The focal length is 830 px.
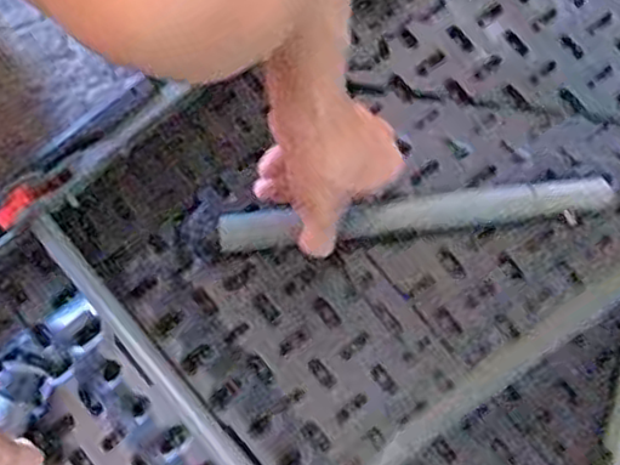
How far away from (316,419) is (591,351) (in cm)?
19.9

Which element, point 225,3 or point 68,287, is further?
point 68,287

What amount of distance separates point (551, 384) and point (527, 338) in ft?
0.118

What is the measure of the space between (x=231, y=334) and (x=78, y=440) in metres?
0.125

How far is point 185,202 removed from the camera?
59.6 centimetres

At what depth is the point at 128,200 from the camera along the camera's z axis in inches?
23.29

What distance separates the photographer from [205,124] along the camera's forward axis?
0.603 m

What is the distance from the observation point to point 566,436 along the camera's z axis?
1.903 ft

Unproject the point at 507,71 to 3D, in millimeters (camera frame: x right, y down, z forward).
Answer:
(149, -122, 621)

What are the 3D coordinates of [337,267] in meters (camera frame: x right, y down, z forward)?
(0.020, 0.025, 0.590)

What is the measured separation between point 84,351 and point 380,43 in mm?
312

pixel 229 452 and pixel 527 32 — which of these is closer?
pixel 229 452

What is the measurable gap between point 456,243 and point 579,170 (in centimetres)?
11.0

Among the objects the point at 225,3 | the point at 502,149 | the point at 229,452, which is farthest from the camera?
the point at 502,149

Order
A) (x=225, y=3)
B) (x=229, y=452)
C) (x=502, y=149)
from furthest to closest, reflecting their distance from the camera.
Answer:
1. (x=502, y=149)
2. (x=229, y=452)
3. (x=225, y=3)

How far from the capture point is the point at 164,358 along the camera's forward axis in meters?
0.556

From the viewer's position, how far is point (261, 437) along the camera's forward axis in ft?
1.865

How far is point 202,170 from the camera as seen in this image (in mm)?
600

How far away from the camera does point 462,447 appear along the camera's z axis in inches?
22.69

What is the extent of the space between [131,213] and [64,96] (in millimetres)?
116

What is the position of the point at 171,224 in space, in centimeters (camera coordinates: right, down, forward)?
(-9.9, -0.6, 59.4)

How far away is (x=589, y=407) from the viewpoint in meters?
0.582
